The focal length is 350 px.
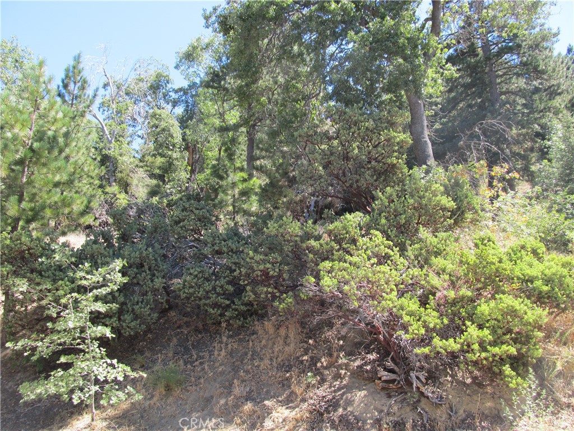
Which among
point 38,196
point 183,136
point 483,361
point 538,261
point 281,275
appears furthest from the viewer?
point 183,136

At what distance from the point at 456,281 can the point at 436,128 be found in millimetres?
13034

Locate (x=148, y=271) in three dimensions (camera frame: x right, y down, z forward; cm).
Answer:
(-220, 90, 553)

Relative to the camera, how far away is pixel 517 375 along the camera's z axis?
331 cm

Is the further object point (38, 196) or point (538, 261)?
point (38, 196)

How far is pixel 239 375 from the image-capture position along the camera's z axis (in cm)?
493

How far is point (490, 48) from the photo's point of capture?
13.8 meters

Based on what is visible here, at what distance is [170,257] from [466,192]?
5139mm

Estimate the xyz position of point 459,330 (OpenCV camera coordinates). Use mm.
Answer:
(1815, 1207, 3660)

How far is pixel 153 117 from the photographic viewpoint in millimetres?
17672

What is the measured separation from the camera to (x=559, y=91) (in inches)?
534

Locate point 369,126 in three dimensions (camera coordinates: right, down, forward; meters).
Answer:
(1.40, -1.51, 5.90)

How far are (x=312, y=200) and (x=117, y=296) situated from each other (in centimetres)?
413

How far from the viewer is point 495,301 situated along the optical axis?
3451 millimetres

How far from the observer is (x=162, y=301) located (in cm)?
563

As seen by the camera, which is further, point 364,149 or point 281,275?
point 364,149

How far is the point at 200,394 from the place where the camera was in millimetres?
4715

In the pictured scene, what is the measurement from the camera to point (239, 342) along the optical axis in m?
5.54

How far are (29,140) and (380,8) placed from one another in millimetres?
6928

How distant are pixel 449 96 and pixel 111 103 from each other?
56.4 ft

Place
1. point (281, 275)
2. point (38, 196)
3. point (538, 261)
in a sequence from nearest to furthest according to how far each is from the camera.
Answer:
point (538, 261) < point (281, 275) < point (38, 196)

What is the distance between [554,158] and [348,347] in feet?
28.3

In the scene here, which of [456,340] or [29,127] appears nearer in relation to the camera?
[456,340]
